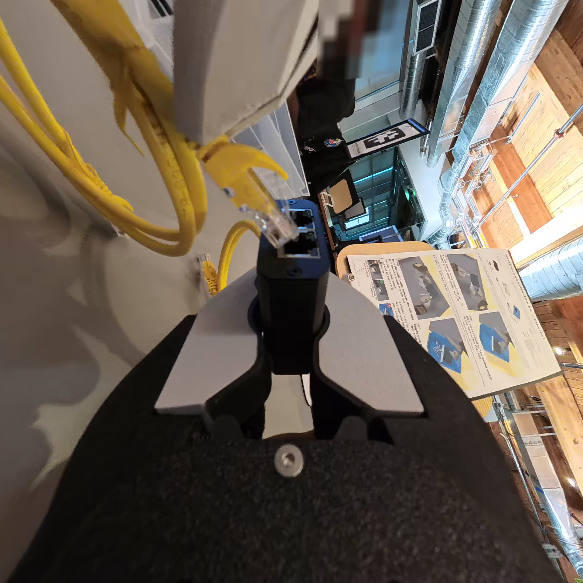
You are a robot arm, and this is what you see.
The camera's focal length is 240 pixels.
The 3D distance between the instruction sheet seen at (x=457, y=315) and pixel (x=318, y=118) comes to 105.0 centimeters.
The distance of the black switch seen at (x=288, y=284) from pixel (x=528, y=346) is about 64.9 centimeters.
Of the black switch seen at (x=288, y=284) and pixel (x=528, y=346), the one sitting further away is pixel (x=528, y=346).
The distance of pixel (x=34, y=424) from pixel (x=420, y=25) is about 595.0 centimeters.
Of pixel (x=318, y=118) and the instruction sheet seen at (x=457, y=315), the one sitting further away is pixel (x=318, y=118).
